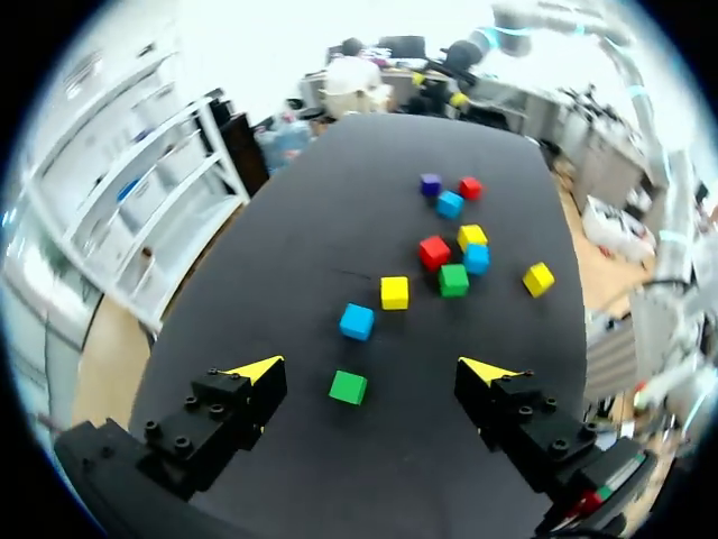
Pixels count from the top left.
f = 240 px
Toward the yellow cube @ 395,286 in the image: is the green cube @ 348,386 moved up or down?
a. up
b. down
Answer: a
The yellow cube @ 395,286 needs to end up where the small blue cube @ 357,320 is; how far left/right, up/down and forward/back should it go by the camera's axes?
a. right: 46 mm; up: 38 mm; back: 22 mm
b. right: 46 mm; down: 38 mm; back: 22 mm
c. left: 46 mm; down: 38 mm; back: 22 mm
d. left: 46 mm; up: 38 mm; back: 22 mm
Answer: c
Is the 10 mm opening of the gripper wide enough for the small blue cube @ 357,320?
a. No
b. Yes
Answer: a
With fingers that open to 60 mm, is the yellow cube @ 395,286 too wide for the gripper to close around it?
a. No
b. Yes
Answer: a
